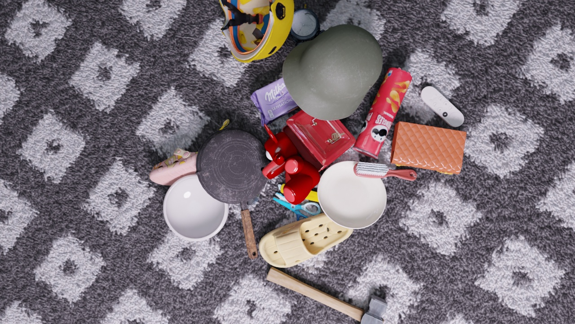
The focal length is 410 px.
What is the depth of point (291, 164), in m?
0.983
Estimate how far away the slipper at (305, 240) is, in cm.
107.6
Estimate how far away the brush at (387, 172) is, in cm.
107.5
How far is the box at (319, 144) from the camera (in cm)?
108.5
